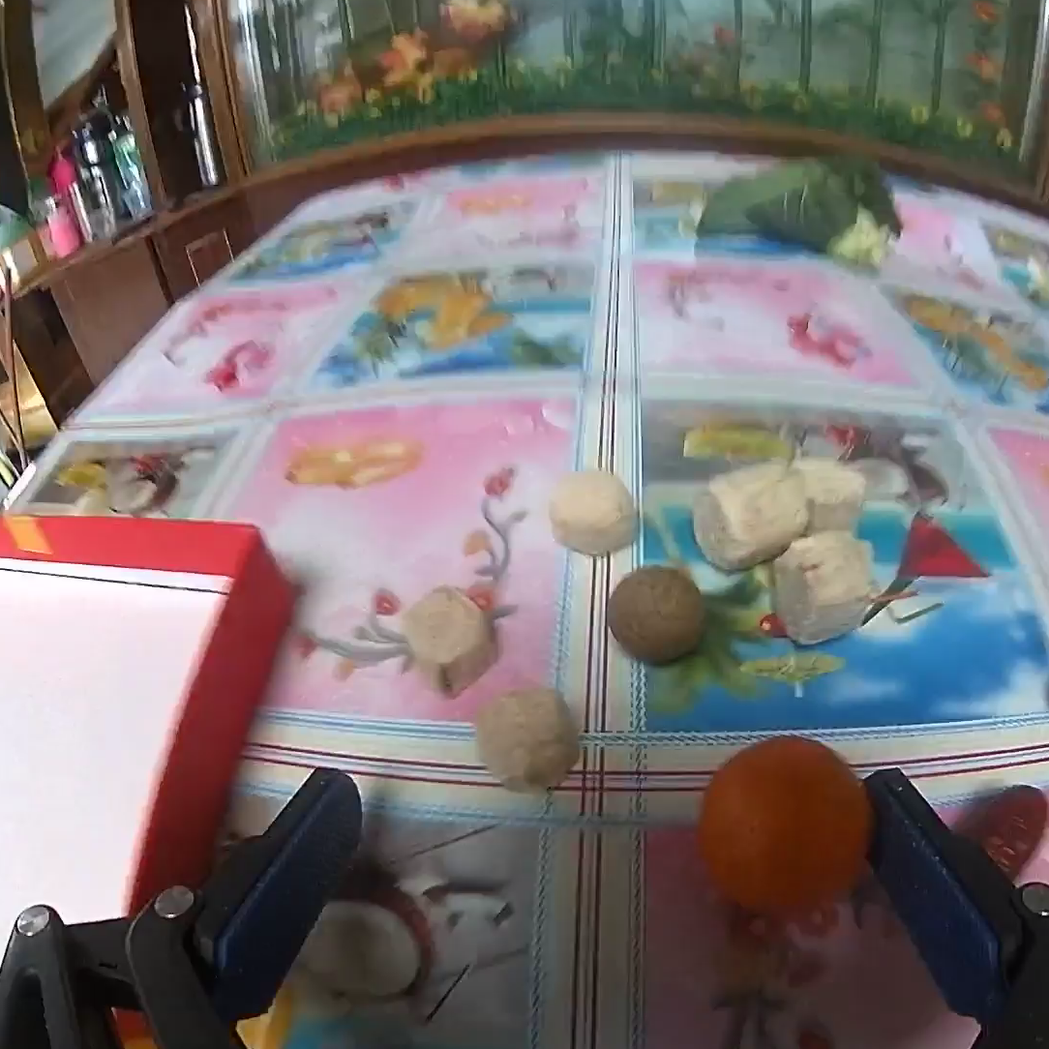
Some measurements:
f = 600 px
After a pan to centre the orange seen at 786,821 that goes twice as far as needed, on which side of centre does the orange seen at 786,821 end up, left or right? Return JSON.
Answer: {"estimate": "left"}
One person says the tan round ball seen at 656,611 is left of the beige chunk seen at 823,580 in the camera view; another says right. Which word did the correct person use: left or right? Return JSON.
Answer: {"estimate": "left"}
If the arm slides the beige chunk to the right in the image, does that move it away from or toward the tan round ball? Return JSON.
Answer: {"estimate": "away from"}
